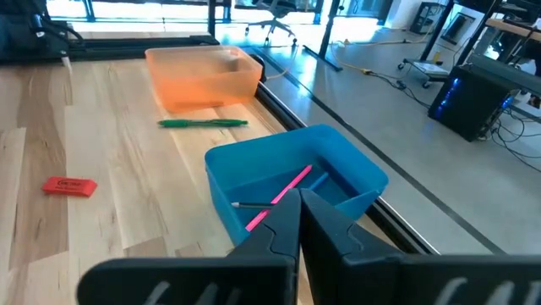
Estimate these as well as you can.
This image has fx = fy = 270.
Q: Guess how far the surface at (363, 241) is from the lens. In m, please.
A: ~0.06 m
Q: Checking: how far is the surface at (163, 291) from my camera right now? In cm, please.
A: ~4 cm
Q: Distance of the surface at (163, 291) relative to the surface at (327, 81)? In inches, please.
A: ~118 in
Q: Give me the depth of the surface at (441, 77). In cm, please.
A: ~314 cm
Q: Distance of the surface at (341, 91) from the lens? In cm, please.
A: ~274 cm
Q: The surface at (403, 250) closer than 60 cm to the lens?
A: yes
